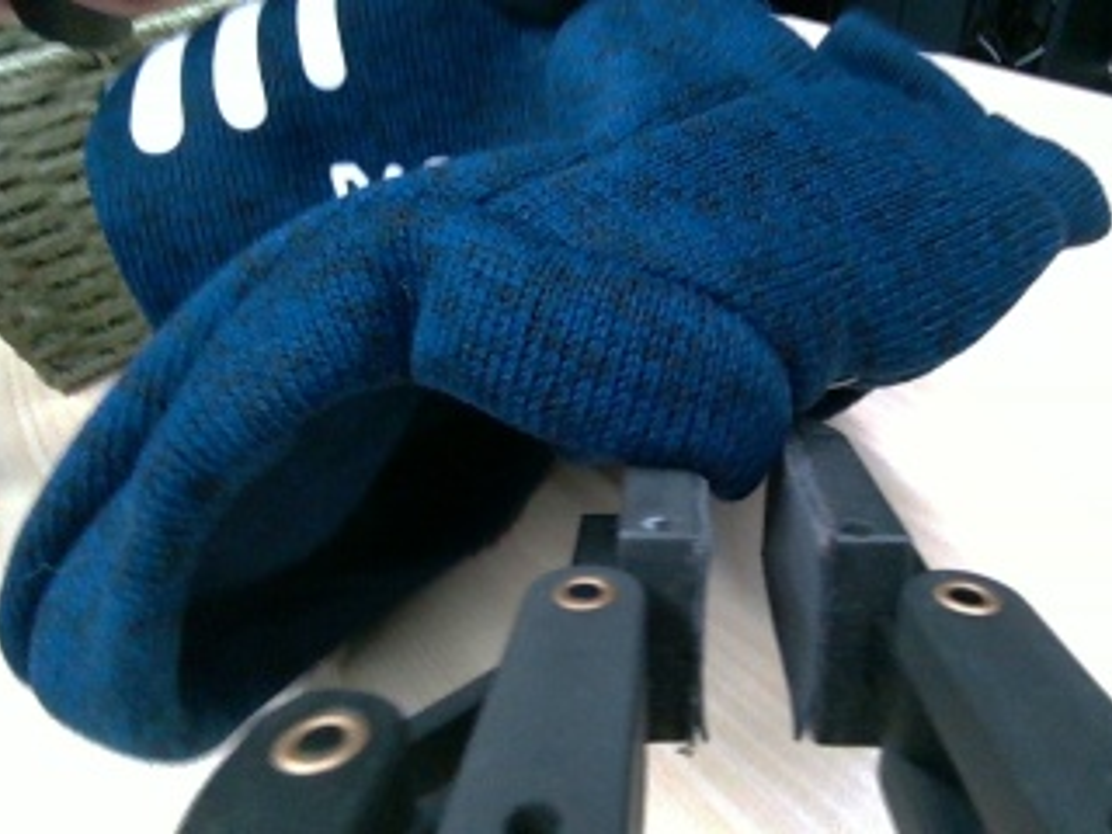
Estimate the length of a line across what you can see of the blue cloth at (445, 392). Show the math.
Actual size ≈ 18.3 cm
Edge pixels: (21, 673), (935, 70)
Size in pixels = √((935 - 21)² + (673 - 70)²) = 1095 px
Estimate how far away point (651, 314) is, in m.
0.086
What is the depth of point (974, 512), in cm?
23.6
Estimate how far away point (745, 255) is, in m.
0.092
